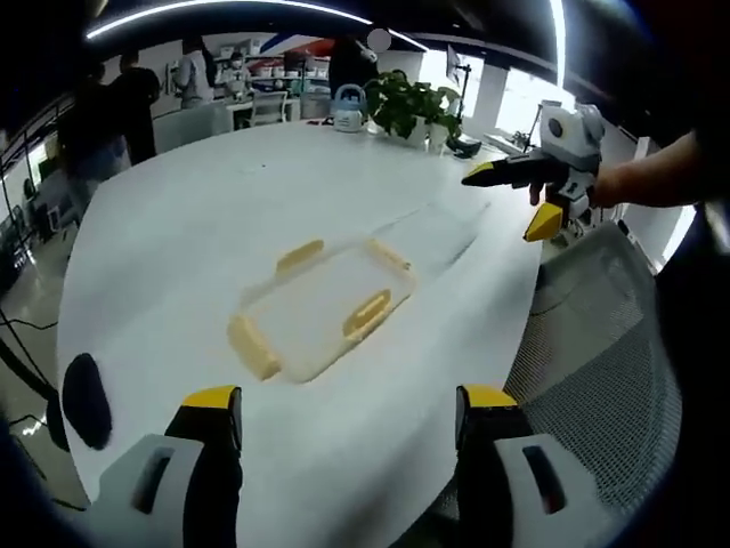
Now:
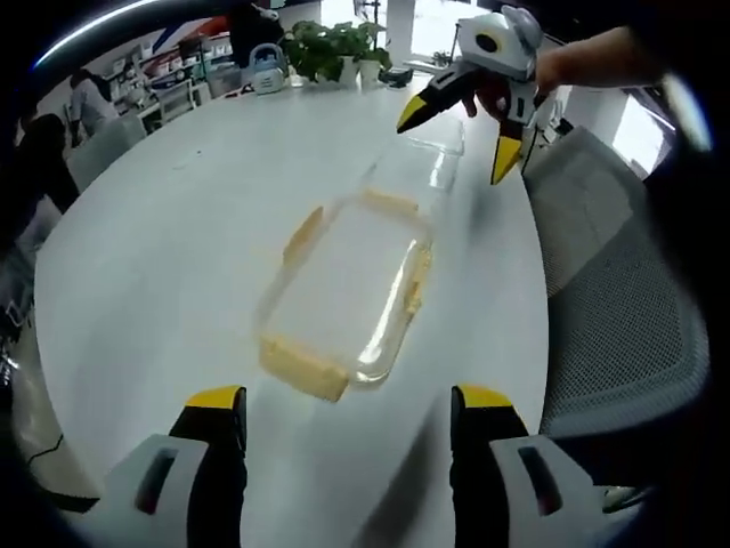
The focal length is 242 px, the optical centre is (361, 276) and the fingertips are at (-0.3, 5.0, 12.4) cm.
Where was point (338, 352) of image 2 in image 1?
[284, 350]
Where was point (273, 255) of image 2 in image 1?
[274, 265]
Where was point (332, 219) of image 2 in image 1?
[333, 254]
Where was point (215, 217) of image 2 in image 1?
[250, 222]
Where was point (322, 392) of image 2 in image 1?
[256, 369]
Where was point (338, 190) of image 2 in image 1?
[355, 232]
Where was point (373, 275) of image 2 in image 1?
[335, 306]
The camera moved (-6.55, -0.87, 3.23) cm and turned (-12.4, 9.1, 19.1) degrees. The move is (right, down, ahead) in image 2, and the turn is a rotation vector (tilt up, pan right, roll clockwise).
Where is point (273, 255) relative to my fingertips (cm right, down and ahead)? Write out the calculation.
Same point in image 1: (274, 265)
Lens distortion: small
With the camera's turn undone = (274, 265) rotated by (12.4, -9.1, -19.1) degrees = (218, 249)
Parallax in x = 218 - 273 = -55 px
Pixels from centre = 218 - 361 = -143 px
Depth = (focal length · move right - pixels from centre · move ahead) / parallax = (242 · (-6.55) - (-143) · 3.23) / (-55) = (-1585.1 - (-461.89)) / (-55) = -1123.21 / (-55) = 20.4 cm
Right of the camera ≈ -7.9 cm
Down from the camera ≈ -1.9 cm
From the fingertips = (right, down, depth) - fingertips = (-7.9, -1.9, 20.4) - (-0.3, 5.0, 12.4) = (-7.6, -6.9, 8.0) cm
Between the fingers? no
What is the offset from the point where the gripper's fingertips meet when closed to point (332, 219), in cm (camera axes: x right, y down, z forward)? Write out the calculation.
Same point in image 1: (333, 254)
Lens distortion: small
With the camera's turn undone = (333, 254) rotated by (12.4, -9.1, -19.1) degrees = (276, 217)
Parallax in x = 276 - 332 = -56 px
Pixels from centre = 276 - 361 = -85 px
Depth = (focal length · move right - pixels from centre · move ahead) / parallax = (242 · (-6.55) - (-85) · 3.23) / (-56) = (-1585.1 - (-274.55)) / (-56) = -1310.55 / (-56) = 23.4 cm
Right of the camera ≈ -2.9 cm
Down from the camera ≈ -5.7 cm
From the fingertips = (right, down, depth) - fingertips = (-2.9, -5.7, 23.4) - (-0.3, 5.0, 12.4) = (-2.6, -10.7, 11.0) cm
Between the fingers? no
